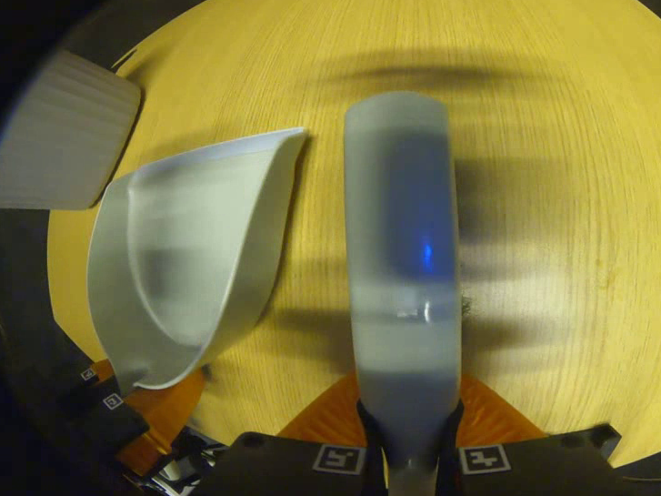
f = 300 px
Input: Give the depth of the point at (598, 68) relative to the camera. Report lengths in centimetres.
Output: Depth: 9.6cm.
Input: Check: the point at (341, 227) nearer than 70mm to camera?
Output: no
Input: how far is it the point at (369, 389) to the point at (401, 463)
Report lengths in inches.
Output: My estimate is 1.7in.
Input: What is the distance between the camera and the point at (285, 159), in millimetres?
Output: Somewhere near 153mm.
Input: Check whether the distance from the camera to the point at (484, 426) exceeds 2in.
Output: yes
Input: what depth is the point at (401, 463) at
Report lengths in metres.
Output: Roughly 0.087m.
